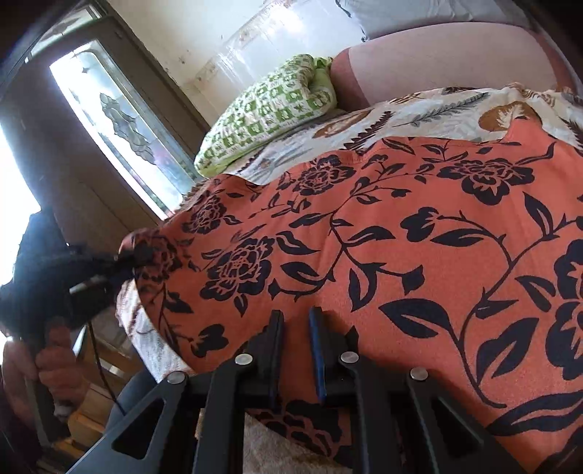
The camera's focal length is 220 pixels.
> What depth does the camera see pixel (266, 94) at? Roughly is fine.
Approx. 20 inches
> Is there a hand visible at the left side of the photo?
Yes, part of a hand can be seen at the left edge.
> In this picture, how far from the camera is pixel (386, 312)? Roughly is fine.
Approx. 4 inches
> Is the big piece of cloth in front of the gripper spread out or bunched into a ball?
It is spread out.
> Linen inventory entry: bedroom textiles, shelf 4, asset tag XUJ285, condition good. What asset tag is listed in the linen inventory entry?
XUJ285
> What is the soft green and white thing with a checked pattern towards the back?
It is a pillow.
> Please tell me the depth of the orange flowered garment located at (401, 255) as seen from the camera. Roughly is fine.
Approx. 4 inches
